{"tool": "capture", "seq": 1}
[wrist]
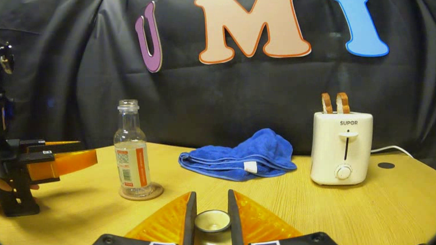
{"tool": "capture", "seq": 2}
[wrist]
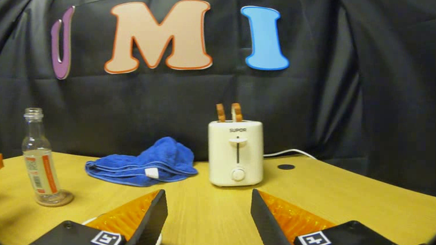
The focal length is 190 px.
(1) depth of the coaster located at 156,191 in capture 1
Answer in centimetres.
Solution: approximately 34.2 cm
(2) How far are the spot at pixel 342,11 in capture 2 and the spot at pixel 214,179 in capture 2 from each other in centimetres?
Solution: approximately 102.7 cm
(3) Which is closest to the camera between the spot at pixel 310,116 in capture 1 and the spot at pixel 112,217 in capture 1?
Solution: the spot at pixel 112,217 in capture 1
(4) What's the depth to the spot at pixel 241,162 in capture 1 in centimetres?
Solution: approximately 47.2 cm
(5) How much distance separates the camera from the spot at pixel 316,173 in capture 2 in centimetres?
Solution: approximately 47.0 cm
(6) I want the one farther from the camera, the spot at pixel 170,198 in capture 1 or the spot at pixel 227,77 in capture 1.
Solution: the spot at pixel 227,77 in capture 1
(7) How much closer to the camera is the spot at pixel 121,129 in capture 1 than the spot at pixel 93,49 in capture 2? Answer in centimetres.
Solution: 24.8 cm
